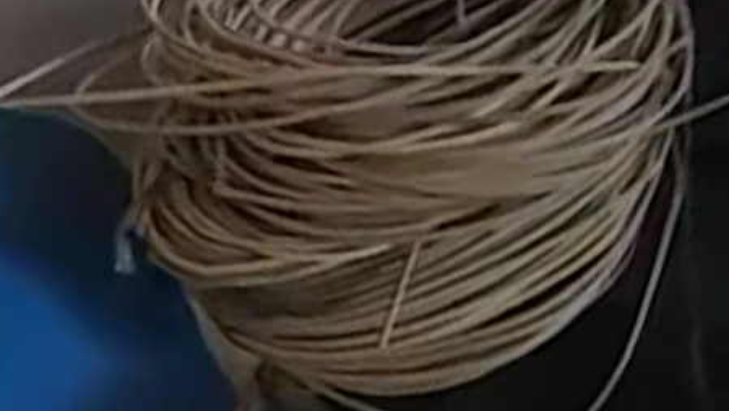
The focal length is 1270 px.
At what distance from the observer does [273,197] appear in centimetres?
59.5

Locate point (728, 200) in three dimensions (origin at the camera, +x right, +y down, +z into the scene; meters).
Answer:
(0.217, -0.002, 0.769)

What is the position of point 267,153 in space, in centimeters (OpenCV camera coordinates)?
(-4.5, -2.4, 58.6)

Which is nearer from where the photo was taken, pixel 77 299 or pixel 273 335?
pixel 273 335

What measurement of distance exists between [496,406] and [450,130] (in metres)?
0.28

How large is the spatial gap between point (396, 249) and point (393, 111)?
0.223 ft

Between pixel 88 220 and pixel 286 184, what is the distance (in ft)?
1.16

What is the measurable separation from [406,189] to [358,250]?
4.5 centimetres

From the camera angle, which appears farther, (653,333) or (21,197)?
(21,197)

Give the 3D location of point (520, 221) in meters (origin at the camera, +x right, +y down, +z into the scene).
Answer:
(0.072, 0.008, 0.594)

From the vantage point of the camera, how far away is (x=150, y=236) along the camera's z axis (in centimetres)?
66.1

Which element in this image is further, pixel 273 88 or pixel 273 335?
pixel 273 335

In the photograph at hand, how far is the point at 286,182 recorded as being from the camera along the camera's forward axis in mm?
586

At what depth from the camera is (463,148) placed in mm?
559

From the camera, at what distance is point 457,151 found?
0.56 meters

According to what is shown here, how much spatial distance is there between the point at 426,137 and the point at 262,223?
0.324 feet

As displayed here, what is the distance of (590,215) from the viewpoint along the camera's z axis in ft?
2.05

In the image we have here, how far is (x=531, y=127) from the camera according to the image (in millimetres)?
569

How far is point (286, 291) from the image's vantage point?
62.2cm

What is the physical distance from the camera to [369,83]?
574 millimetres

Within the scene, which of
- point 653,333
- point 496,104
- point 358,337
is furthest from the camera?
point 653,333

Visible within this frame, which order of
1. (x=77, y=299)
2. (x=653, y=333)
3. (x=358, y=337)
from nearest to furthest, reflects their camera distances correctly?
(x=358, y=337) < (x=653, y=333) < (x=77, y=299)

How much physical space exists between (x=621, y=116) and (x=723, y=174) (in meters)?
0.20
